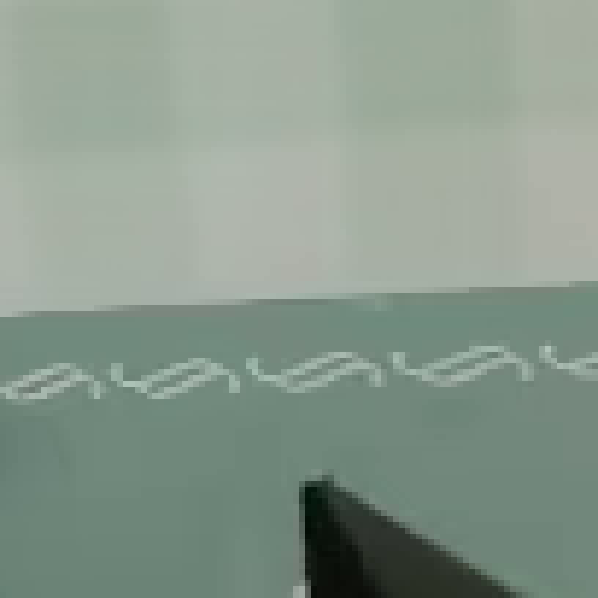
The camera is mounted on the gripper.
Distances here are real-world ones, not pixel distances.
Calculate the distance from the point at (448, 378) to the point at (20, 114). 12.3 centimeters
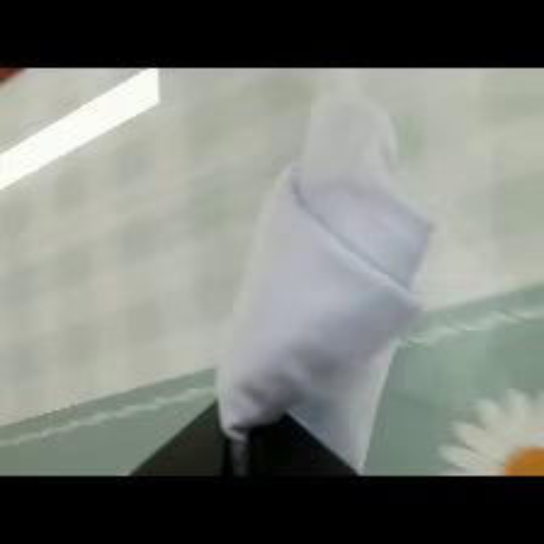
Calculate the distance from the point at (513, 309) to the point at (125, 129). 38.5 centimeters
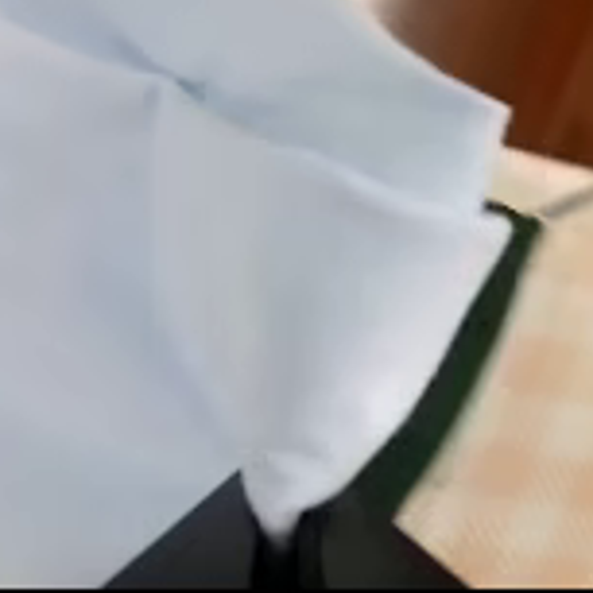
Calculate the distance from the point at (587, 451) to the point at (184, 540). 46.7 centimeters
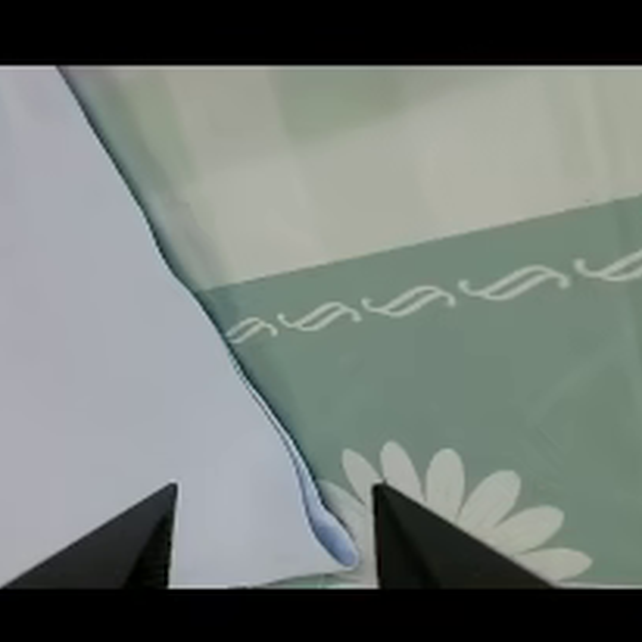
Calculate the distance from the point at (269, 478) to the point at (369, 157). 14.5 centimeters
